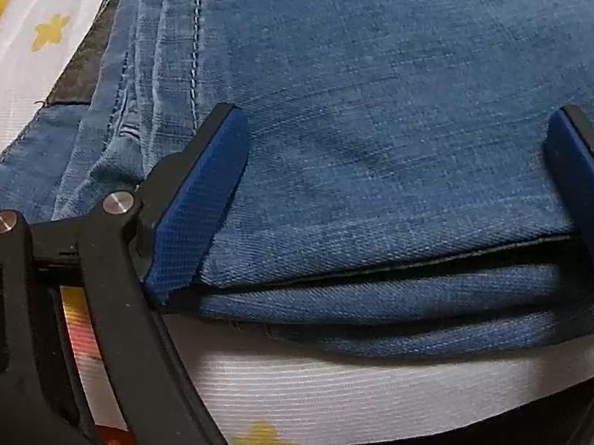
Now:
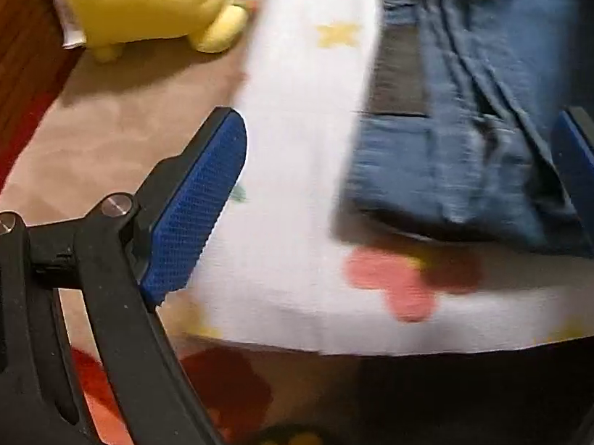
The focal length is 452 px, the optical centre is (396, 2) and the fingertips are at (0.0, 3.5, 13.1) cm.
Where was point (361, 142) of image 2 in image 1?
[17, 138]
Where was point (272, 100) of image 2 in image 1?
out of view
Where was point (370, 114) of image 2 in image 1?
[47, 105]
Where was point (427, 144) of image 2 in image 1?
[73, 141]
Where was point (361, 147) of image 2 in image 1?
[13, 144]
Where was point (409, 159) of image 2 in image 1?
[47, 161]
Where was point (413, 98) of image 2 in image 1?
[89, 81]
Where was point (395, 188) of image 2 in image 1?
[14, 194]
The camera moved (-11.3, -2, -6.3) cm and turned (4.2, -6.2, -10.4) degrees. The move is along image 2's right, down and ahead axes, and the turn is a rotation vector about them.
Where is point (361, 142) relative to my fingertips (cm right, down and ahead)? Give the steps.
In image 1: (17, 138)
Lens distortion: too large to triangulate
Depth by eye ≈ 17.8 cm
Right of the camera ≈ -1.4 cm
Down from the camera ≈ 5.7 cm
Offset = (right, down, depth) - fingertips = (-1.4, 5.7, 17.8) - (0.0, 3.5, 13.1) = (-1.4, 2.2, 4.7) cm
Would the fingertips close on that exact spot? no
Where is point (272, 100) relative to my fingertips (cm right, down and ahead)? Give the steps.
In image 1: out of view, so can't triangulate
Depth by eye ≈ 20.6 cm
Right of the camera ≈ -5.9 cm
Down from the camera ≈ 4.7 cm
Offset = (right, down, depth) - fingertips = (-5.9, 4.7, 20.6) - (0.0, 3.5, 13.1) = (-5.9, 1.2, 7.5) cm
Would the fingertips close on that exact spot? no
